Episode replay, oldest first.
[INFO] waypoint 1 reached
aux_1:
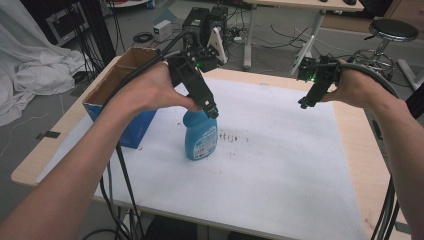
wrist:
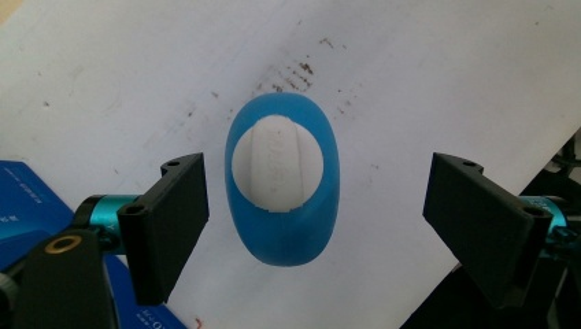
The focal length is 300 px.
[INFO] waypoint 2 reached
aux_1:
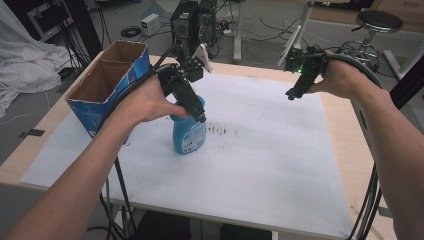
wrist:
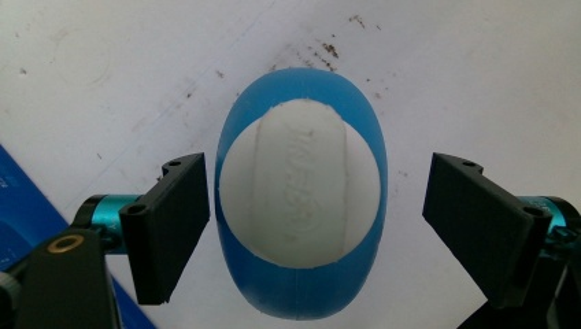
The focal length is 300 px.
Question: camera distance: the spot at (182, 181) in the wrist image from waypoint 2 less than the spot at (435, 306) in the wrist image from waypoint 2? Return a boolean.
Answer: true

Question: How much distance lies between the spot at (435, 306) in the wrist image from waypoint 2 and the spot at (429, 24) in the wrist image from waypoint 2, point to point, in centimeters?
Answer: 23.3 cm

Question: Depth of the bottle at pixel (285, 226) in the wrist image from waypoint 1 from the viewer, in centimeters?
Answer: 12.4 cm

